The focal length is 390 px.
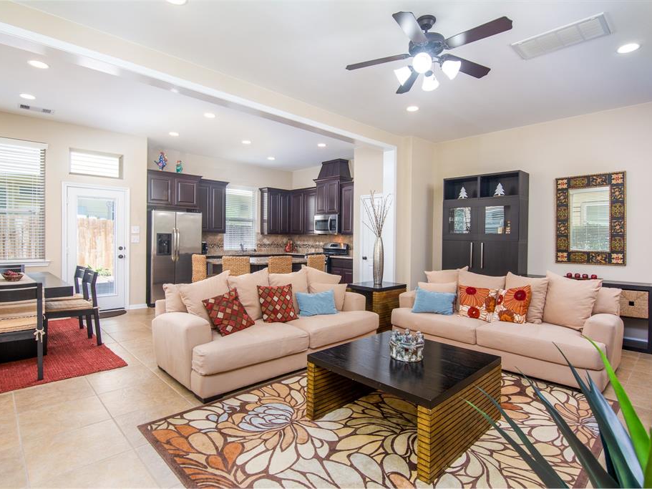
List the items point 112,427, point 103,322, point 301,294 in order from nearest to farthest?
point 112,427, point 301,294, point 103,322

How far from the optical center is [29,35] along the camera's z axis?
2.78 meters

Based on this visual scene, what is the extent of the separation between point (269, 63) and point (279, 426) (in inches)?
120

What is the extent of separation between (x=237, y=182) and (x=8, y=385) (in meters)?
5.84

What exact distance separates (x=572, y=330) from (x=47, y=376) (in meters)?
4.65

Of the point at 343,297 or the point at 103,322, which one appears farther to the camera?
the point at 103,322

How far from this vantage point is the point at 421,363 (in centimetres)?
257

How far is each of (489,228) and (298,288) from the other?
9.36 ft

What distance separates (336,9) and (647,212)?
13.7 feet

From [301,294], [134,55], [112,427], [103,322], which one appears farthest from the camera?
[103,322]

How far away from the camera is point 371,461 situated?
2127mm

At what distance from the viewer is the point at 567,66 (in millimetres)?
3483

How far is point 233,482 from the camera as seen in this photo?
6.48ft

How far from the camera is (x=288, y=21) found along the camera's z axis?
289 cm

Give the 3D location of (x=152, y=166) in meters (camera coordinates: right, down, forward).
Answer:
(-3.16, -1.43, 7.15)

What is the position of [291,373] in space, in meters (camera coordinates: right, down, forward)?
(-0.30, 1.13, 3.40)

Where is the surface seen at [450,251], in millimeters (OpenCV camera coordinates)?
(1837, 104, 5599)

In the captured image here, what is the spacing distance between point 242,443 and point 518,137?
518 centimetres

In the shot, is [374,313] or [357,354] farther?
[374,313]

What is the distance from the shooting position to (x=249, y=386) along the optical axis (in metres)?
3.15

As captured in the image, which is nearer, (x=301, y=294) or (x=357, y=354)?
(x=357, y=354)

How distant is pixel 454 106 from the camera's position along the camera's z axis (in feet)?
14.8

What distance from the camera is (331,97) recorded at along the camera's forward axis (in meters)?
4.36
